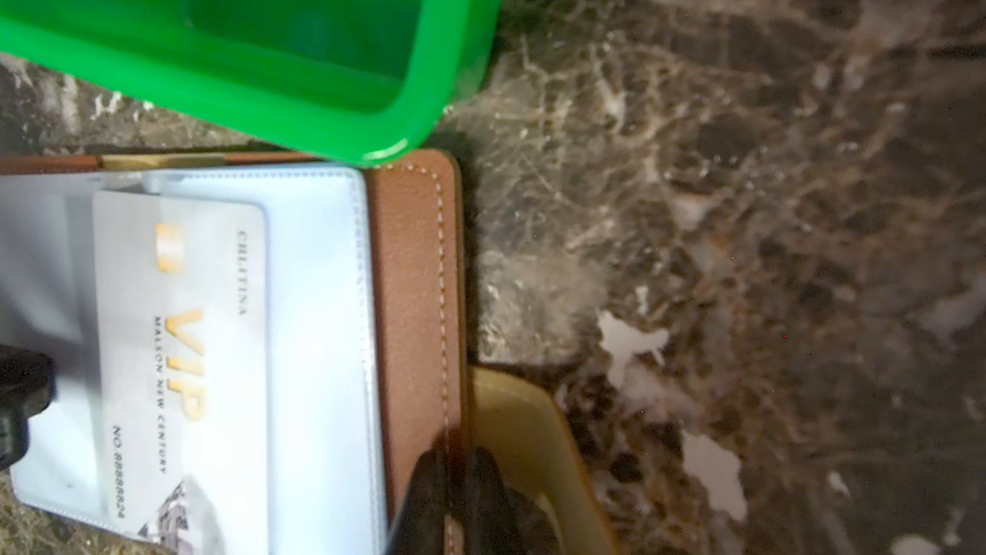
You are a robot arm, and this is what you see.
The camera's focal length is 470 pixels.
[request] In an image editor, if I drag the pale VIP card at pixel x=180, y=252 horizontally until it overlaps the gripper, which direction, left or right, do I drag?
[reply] Right
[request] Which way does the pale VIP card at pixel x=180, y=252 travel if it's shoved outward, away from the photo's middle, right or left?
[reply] Left
